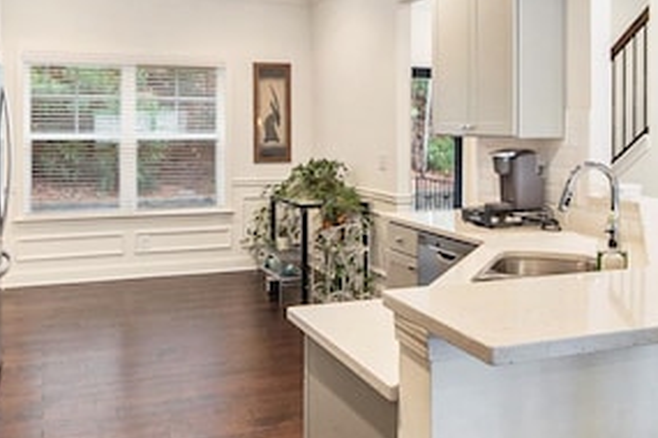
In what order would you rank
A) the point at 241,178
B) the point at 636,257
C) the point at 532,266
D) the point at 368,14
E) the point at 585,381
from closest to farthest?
the point at 585,381
the point at 636,257
the point at 532,266
the point at 368,14
the point at 241,178

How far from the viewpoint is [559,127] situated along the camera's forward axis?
367 cm

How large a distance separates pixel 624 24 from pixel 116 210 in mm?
4783

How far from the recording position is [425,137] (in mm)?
7228

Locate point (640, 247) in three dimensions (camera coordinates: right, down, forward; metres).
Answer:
(1.06, 0.09, 2.38)

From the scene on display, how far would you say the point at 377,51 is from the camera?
5542mm

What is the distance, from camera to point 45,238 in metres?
6.15

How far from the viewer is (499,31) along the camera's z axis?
365 cm

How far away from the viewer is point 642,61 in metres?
5.14

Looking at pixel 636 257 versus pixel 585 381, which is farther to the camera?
pixel 636 257

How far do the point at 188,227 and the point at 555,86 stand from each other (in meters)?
3.99

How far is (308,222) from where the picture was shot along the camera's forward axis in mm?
5650

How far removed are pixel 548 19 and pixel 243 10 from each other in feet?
12.3

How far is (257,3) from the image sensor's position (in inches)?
261

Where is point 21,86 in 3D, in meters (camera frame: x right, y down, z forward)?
(-2.66, -1.17, 5.96)

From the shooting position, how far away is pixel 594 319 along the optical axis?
1.21 meters

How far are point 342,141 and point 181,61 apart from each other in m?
1.71

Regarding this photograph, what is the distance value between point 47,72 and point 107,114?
62 centimetres

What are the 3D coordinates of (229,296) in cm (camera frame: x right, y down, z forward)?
(-80, 60, 579)

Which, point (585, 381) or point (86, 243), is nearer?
point (585, 381)

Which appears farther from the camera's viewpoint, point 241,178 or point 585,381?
point 241,178

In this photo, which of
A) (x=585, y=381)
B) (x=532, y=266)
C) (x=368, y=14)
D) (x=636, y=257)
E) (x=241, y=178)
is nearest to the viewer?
(x=585, y=381)

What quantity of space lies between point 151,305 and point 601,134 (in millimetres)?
3574
